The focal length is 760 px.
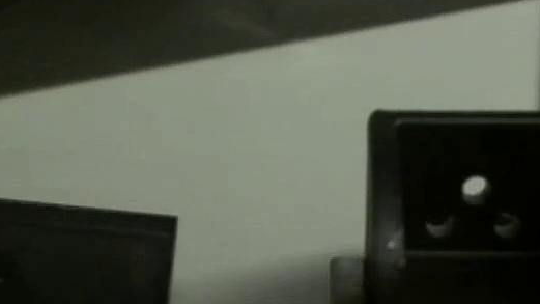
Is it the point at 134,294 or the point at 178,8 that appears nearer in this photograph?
the point at 134,294

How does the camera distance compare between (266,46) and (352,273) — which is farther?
(266,46)

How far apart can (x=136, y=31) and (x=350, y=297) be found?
4.23 inches

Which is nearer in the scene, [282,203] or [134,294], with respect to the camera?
[134,294]

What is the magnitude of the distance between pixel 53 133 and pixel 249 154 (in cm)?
5.4

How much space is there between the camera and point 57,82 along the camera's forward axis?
0.705ft

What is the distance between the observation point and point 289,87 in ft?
0.716

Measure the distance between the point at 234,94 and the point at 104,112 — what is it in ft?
0.119

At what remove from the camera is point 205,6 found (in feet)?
0.706

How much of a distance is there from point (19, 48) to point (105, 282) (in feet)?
0.232

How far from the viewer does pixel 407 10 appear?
0.715 feet

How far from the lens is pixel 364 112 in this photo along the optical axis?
0.220 m

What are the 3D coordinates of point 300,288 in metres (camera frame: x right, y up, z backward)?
(0.009, -0.041, -0.223)

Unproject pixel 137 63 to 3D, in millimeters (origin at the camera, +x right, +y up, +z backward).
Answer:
(-36, 24, -216)

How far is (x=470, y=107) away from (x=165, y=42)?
0.089 metres

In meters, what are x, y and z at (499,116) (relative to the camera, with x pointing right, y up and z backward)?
(0.044, 0.007, -0.143)

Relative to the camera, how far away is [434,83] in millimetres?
220

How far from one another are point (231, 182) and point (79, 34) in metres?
0.057

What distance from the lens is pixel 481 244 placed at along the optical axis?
0.494 feet

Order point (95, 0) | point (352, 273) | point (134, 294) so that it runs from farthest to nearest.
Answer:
1. point (95, 0)
2. point (134, 294)
3. point (352, 273)

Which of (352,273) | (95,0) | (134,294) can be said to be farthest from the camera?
(95,0)

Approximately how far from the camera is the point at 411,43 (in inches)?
8.61

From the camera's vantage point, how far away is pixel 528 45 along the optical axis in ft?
0.720
